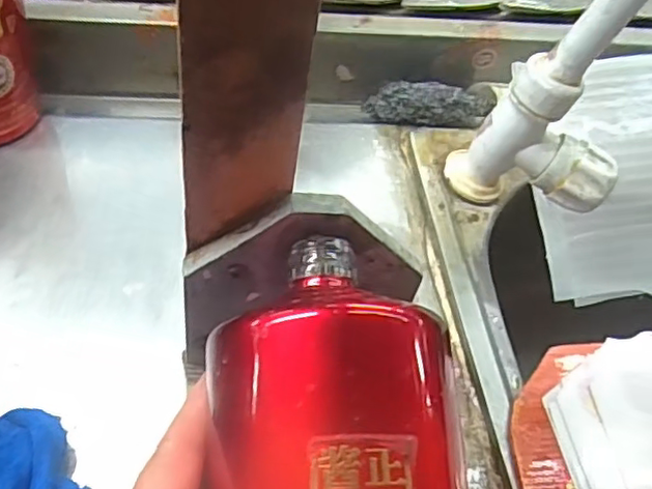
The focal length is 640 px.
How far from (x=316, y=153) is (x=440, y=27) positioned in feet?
0.409

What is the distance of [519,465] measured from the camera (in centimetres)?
31.2

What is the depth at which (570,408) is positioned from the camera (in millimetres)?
329

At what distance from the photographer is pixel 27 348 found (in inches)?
12.60

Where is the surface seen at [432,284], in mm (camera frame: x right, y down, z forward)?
(62, 23, 381)

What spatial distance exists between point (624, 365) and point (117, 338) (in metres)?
0.267

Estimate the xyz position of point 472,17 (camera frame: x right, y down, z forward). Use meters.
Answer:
(0.107, -0.168, 0.480)

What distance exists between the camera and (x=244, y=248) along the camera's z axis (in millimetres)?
244

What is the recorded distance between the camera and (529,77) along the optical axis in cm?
34.8

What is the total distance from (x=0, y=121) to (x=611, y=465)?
38.3cm

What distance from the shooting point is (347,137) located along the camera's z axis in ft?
1.451

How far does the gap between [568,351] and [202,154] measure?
240 mm

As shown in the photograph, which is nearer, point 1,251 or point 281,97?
point 281,97

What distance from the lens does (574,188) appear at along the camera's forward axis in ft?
1.234

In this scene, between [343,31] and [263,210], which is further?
[343,31]

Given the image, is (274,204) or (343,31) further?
(343,31)

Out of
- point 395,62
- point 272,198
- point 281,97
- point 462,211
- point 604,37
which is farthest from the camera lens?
point 395,62

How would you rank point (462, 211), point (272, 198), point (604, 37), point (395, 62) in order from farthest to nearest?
1. point (395, 62)
2. point (462, 211)
3. point (604, 37)
4. point (272, 198)

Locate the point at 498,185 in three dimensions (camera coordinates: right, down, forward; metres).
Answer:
(0.111, -0.038, 0.422)

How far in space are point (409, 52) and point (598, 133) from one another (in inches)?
5.63

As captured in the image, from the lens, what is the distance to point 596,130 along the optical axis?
0.459 meters

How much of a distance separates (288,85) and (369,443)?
0.108 metres

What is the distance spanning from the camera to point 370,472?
7.01 inches
